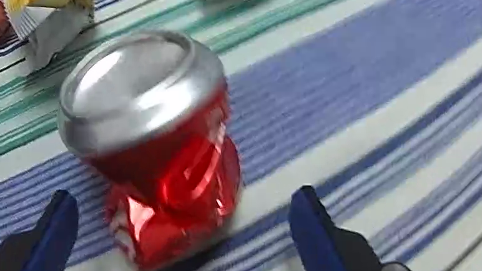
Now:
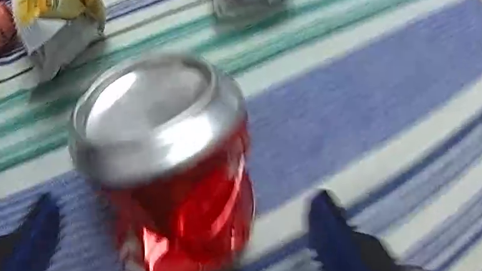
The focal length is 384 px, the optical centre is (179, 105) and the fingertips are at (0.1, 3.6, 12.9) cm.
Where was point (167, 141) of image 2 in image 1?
[147, 109]
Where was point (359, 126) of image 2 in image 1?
[346, 98]
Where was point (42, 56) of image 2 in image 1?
[35, 44]
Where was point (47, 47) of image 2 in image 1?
[38, 34]
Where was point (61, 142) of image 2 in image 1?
[55, 125]
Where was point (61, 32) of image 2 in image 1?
[51, 19]
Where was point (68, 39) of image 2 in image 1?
[60, 27]
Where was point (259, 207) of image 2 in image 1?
[246, 177]
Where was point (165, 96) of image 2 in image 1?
[148, 71]
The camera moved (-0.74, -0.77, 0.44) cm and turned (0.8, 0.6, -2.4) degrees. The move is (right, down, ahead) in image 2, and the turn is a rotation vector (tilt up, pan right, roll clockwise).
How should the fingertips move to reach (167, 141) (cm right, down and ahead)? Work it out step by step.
Match in image 1: (147, 109)
Lens distortion: small
Without the rotation = (147, 109) rotated by (-0.8, -0.6, 2.4) degrees = (143, 113)
Disparity in y = 113 - 141 = -28 px
Pixels from centre = 113 - 105 = 8 px
Depth = (focal length × move down - pixels from centre × move ahead) / disparity = (384 × (-0.77) - 8 × 0.44) / (-28) = (-295.68 - 3.52) / (-28) = -299.2 / (-28) = 10.7 cm
Right of the camera = (x - centre x) × depth / focal length = (167 - 179) × 10.7 / 384 = -0.3 cm
Down from the camera = (y - centre y) × depth / focal length = (141 - 105) × 10.7 / 384 = 1.0 cm
From the fingertips = (right, down, depth) - fingertips = (-0.3, 1.0, 10.7) - (0.1, 3.6, 12.9) = (-0.4, -2.6, -2.2) cm
Would closing now pinch that exact spot? no
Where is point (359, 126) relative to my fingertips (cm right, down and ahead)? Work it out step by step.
Match in image 1: (346, 98)
Lens distortion: too large to triangulate
Depth by eye ≈ 15.6 cm
Right of the camera ≈ 7.9 cm
Down from the camera ≈ 0.9 cm
From the fingertips = (right, down, depth) - fingertips = (7.9, 0.9, 15.6) - (0.1, 3.6, 12.9) = (7.8, -2.7, 2.7) cm
Would closing now pinch that exact spot? no
